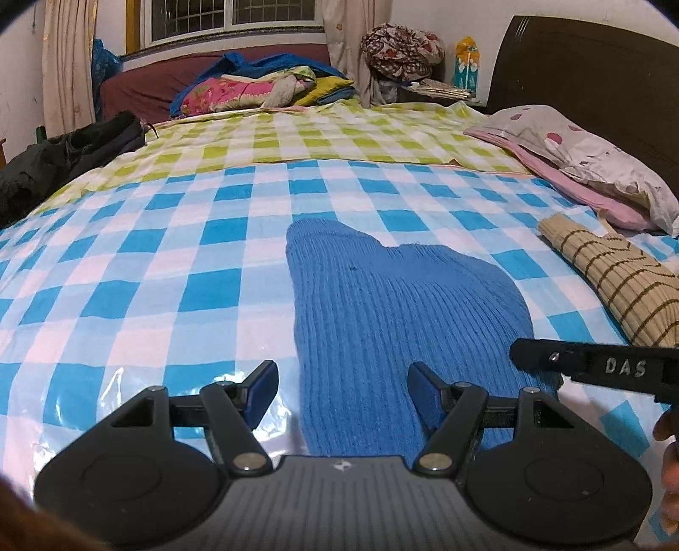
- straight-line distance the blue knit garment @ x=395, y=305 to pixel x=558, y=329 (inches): 7
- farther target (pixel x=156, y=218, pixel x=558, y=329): pixel x=156, y=218
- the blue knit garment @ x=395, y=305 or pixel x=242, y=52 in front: blue knit garment @ x=395, y=305
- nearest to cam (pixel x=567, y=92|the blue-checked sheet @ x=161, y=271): blue-checked sheet @ x=161, y=271
